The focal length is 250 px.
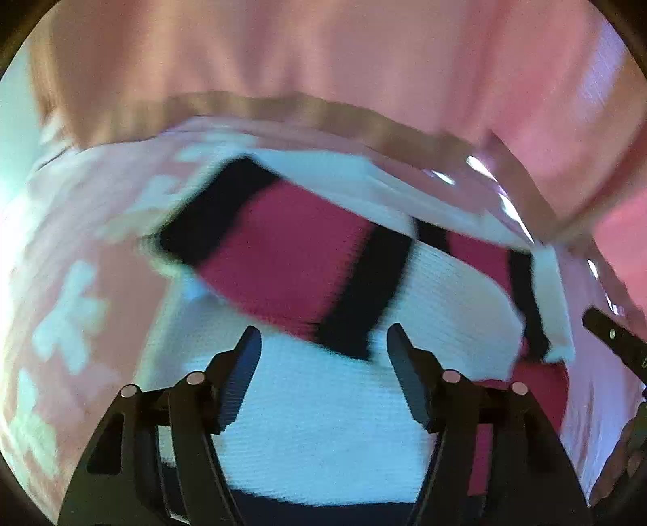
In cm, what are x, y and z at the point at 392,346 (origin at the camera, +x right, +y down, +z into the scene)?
(3.1, 3.7, 10.5)

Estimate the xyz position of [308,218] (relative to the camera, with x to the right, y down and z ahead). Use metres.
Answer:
(-0.012, -0.039, 0.209)

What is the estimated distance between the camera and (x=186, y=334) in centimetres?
15.1

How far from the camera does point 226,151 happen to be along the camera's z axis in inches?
11.31

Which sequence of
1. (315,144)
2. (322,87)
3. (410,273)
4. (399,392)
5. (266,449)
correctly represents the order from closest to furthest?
(266,449) < (399,392) < (410,273) < (322,87) < (315,144)

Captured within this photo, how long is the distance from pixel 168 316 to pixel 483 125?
1.389 ft

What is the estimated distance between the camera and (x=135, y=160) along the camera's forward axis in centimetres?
25.4

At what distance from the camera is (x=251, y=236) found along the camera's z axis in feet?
0.61

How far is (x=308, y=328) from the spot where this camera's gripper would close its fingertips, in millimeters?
40

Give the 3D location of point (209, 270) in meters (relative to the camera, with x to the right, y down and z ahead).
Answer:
(-0.081, 0.004, 0.167)

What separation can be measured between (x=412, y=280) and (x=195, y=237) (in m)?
0.18

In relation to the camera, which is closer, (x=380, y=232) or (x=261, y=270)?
(x=261, y=270)

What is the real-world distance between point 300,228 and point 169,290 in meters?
0.12

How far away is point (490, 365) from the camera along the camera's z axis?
16.8 cm

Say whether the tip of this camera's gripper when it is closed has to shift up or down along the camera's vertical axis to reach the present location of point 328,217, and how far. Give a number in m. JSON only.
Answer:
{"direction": "up", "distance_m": 0.076}

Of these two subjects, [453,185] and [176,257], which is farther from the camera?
[453,185]

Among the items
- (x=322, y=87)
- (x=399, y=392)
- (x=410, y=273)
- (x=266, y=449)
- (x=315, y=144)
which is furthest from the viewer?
(x=315, y=144)

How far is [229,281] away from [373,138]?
0.880ft

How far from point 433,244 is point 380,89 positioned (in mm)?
191

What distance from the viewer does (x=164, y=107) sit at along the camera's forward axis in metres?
0.25

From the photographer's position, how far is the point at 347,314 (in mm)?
176

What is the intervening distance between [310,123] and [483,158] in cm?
30.7

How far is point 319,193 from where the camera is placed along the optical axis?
248mm

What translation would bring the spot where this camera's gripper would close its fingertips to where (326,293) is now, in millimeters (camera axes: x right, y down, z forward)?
(3, -14, 50)

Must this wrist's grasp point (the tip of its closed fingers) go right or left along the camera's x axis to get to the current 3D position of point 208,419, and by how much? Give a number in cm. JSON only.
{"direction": "left", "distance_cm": 3.3}

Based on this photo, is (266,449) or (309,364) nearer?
(266,449)

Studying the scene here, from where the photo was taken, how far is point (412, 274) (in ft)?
0.65
